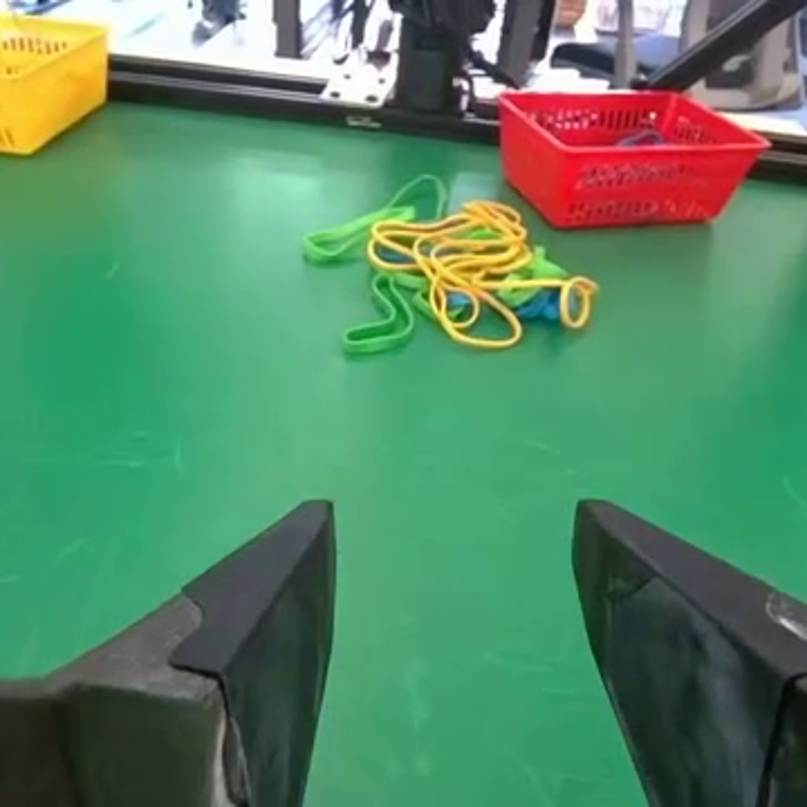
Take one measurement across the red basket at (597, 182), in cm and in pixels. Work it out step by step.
Physical size ≈ 16.0 cm
Edge pixels: (503, 160), (754, 160)
Apparent size = 754 - 503 = 251 px
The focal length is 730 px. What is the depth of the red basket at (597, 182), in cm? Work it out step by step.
Depth = focal length · physical size / apparent size = 730 · 16.0 / 251 = 46.5 cm
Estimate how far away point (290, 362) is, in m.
0.334
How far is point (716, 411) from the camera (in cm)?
33.0
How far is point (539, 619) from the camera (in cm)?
23.6
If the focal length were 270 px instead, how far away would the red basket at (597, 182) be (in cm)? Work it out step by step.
Depth = focal length · physical size / apparent size = 270 · 16.0 / 251 = 17.2 cm
